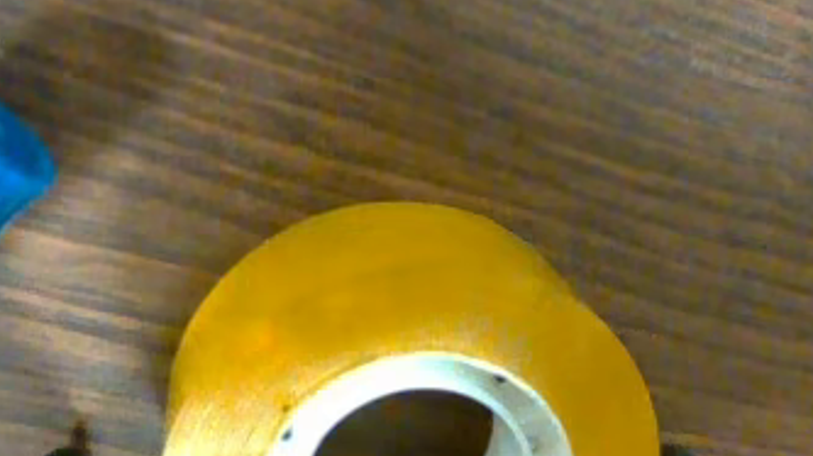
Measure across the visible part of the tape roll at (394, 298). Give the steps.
Physical size ~ 5.0 cm
Edges: (169, 423), (655, 423)
Size in pixels = 655 - 169 = 486 px
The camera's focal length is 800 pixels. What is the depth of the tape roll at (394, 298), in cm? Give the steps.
Distance = focal length * physical size / size in pixels = 800 * 5.0 / 486 = 8.2 cm
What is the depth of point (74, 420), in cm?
9.5
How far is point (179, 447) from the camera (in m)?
0.077
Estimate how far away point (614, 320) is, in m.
0.104
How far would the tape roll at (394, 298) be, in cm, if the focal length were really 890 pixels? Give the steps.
Distance = focal length * physical size / size in pixels = 890 * 5.0 / 486 = 9.2 cm
